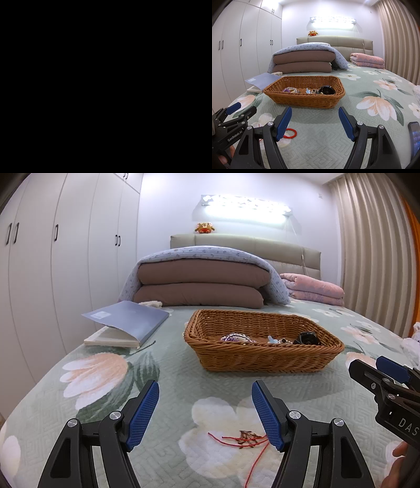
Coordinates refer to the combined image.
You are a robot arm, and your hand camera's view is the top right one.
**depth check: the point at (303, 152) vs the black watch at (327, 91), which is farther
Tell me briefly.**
The black watch at (327, 91) lies farther out.

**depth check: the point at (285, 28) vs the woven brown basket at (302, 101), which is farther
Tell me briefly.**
The point at (285, 28) lies farther out.

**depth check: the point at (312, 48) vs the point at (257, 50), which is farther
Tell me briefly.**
The point at (257, 50) lies farther out.

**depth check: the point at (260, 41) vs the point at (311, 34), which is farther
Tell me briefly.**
The point at (311, 34) lies farther out.

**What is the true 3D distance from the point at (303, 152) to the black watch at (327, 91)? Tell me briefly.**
Roughly 0.211 m in a straight line.

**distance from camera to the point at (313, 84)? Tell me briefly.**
That's 0.382 m.

